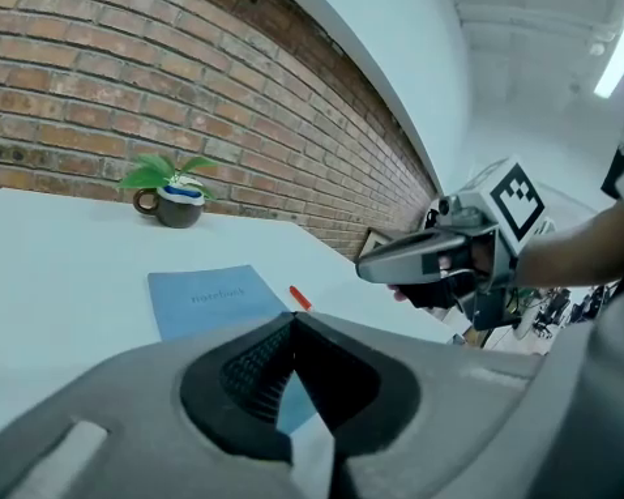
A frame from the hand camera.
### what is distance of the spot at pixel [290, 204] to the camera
0.788 metres

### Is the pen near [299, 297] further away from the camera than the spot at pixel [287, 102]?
nope

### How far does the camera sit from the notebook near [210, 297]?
0.220 metres

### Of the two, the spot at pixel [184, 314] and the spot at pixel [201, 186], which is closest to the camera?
the spot at pixel [184, 314]

